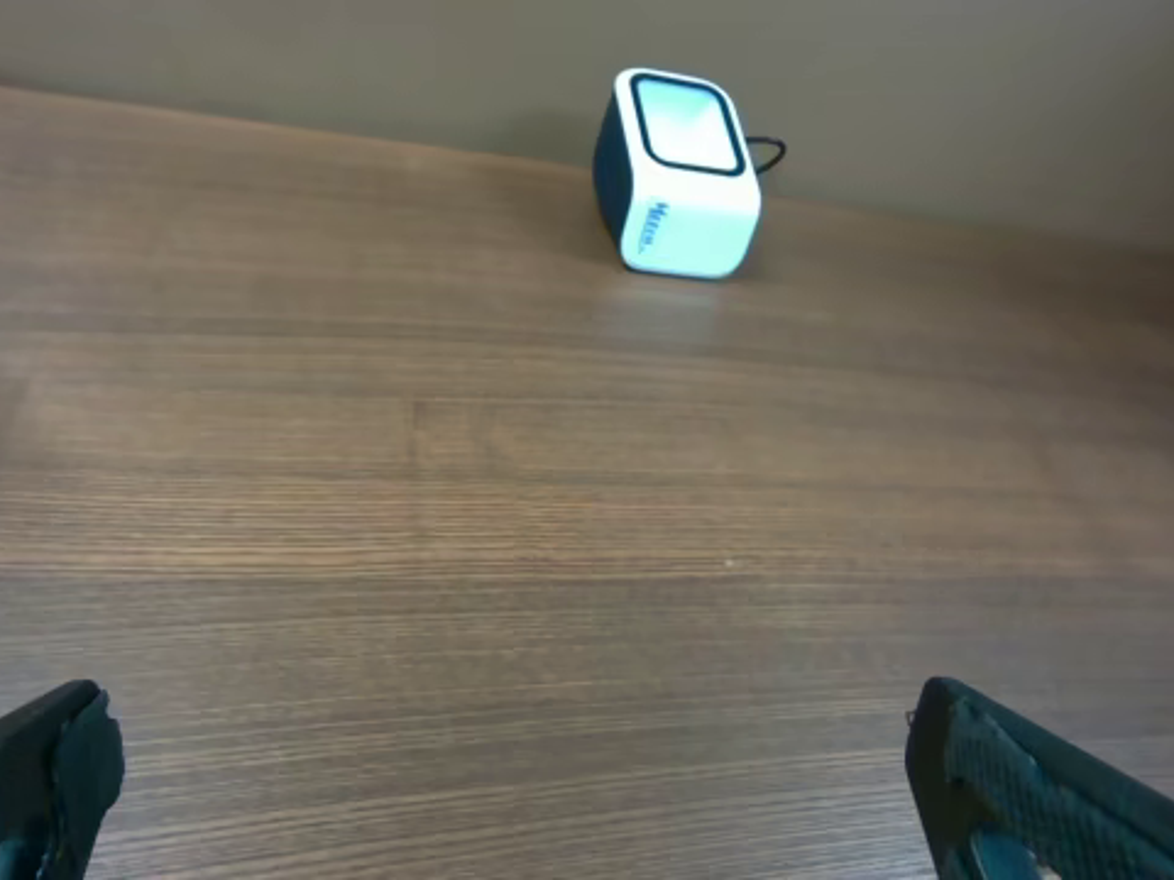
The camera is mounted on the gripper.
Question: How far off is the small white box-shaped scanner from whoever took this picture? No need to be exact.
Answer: Roughly 48 cm.

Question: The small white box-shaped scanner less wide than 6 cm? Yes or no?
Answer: No.

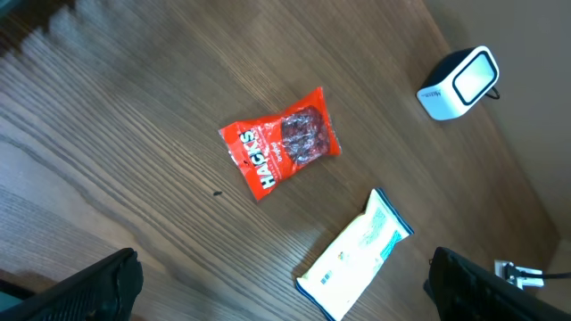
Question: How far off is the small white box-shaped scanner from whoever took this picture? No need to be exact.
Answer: Roughly 52 cm.

